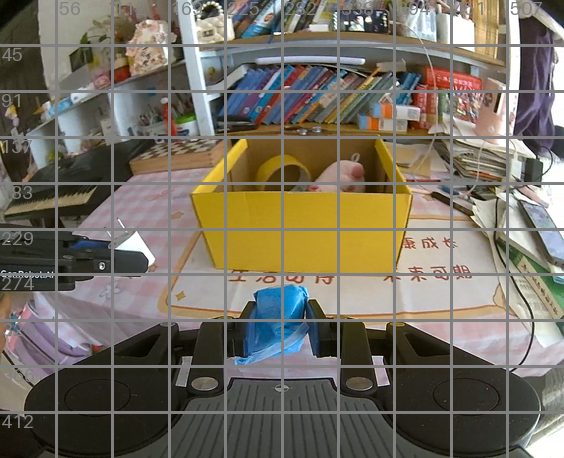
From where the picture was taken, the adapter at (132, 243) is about 17.0 cm away.
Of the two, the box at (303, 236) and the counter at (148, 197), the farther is the counter.
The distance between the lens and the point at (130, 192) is 59.9 cm.
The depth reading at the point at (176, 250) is 39.6 cm.
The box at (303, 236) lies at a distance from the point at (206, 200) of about 11.5 cm.
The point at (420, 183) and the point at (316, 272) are 34.3 cm apart.
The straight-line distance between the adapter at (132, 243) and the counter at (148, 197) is 45.5 cm.
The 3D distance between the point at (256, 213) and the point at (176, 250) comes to 18.5 cm.
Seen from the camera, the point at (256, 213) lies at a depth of 28.3 cm.
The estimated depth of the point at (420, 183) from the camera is 49.8 cm.
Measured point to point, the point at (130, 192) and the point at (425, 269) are 67.6 cm apart.
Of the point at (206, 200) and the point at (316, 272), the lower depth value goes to the point at (206, 200).
